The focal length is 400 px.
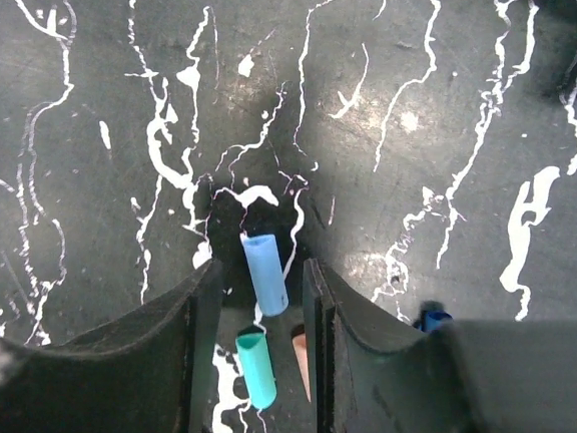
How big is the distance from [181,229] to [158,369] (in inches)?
3.72

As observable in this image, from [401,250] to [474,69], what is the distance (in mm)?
72

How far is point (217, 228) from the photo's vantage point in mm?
157

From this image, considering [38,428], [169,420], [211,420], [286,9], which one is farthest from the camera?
[211,420]

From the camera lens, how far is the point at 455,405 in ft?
0.118

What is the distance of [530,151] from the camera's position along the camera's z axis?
0.491 feet

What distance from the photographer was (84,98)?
0.145 metres

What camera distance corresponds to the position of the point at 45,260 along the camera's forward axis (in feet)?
0.528

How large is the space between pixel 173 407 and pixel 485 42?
5.92 inches

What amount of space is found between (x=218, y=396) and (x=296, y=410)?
0.118ft

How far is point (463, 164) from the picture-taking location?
0.151 metres

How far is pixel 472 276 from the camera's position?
0.162 meters

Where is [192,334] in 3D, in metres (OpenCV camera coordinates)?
(-0.023, 0.028, 0.094)

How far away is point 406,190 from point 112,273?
0.124 m

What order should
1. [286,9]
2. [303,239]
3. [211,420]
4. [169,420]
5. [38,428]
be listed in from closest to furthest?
1. [38,428]
2. [169,420]
3. [286,9]
4. [303,239]
5. [211,420]

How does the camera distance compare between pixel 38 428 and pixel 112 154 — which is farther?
pixel 112 154

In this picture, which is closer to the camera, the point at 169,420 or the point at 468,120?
the point at 169,420

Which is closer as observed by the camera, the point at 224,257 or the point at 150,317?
the point at 150,317

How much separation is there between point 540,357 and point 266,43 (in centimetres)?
13.4

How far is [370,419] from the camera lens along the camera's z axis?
0.199 feet

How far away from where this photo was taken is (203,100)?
0.145 m

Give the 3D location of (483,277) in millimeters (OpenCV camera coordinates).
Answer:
(80, 25, 162)

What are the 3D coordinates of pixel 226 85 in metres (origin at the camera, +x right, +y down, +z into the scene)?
(-0.023, -0.048, 0.144)
